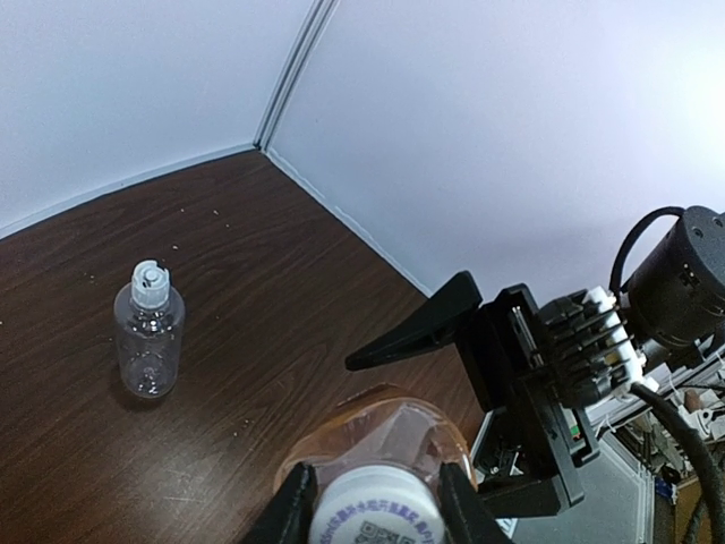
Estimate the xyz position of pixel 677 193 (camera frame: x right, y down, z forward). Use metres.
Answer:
(0.501, -0.148, 0.475)

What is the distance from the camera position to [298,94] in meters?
0.750

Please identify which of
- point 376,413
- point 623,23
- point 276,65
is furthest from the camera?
point 276,65

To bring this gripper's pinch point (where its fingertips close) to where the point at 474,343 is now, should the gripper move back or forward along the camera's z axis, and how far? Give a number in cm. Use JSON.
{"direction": "forward", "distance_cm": 12.2}

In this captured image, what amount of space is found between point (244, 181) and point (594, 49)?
2.189 feet

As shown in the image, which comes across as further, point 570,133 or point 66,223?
point 570,133

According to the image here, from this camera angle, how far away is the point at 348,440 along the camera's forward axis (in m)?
0.111

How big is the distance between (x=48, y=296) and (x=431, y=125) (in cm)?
66.6

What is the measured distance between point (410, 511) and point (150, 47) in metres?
0.614

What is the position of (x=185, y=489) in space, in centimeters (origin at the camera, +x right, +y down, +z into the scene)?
(-19.8, 21.6, 32.9)

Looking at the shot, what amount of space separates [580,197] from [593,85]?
0.192 metres

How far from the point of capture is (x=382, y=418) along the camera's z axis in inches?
4.77

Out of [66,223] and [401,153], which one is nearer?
[66,223]

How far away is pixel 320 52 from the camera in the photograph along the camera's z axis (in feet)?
2.241

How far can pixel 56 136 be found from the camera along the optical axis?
0.376m

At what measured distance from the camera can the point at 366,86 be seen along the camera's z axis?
26.49 inches

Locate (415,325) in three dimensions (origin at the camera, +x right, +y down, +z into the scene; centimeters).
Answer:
(2.1, 2.1, 18.9)

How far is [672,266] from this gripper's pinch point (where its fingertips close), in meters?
0.163

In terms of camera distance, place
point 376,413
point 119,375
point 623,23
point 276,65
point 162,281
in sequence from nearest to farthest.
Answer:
1. point 376,413
2. point 162,281
3. point 119,375
4. point 623,23
5. point 276,65

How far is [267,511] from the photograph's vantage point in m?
0.067

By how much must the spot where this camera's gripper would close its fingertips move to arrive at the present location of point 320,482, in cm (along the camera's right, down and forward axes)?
(-1.5, 0.1, 0.0)

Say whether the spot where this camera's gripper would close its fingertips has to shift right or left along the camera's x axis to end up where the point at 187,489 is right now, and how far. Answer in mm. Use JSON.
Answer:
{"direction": "left", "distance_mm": 197}

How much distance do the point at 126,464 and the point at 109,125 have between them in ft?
1.550

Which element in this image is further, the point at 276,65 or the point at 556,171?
the point at 276,65

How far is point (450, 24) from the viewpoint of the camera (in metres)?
0.547

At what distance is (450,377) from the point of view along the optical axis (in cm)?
62.6

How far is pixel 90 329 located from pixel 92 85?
330mm
